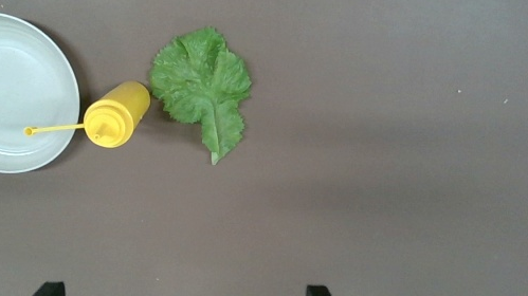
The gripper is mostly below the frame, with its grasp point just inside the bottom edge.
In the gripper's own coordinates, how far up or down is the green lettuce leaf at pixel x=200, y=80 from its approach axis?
up: 9.9 centimeters
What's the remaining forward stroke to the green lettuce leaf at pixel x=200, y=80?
about 35.9 centimeters
